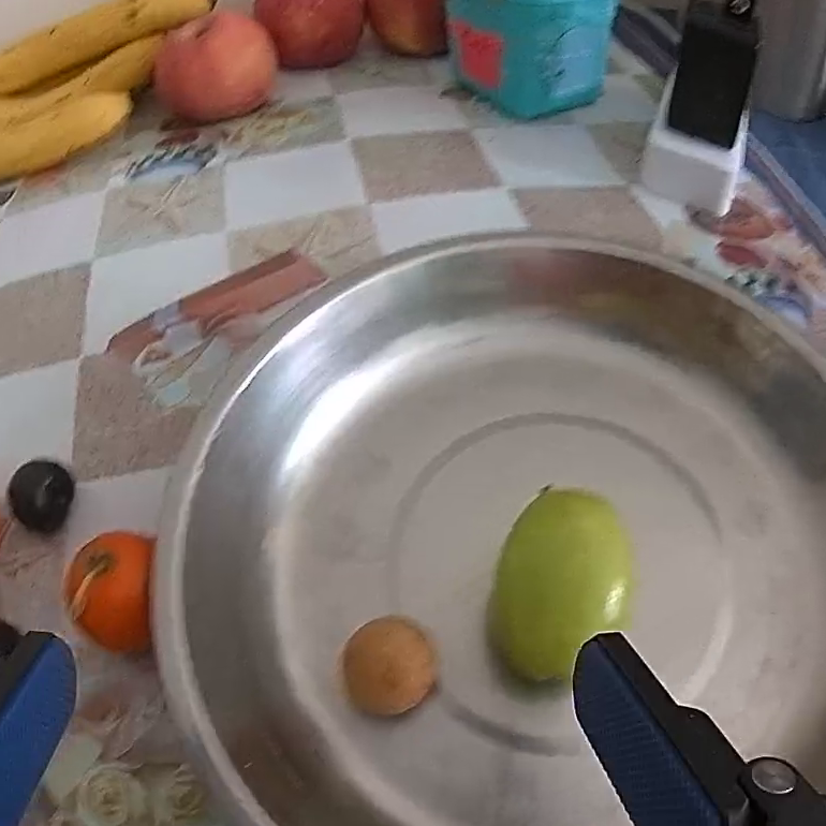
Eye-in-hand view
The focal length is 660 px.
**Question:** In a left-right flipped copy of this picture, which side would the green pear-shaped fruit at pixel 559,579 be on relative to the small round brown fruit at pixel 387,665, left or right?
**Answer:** Left

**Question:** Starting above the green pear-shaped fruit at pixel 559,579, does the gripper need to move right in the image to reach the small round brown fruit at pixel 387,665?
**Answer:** No

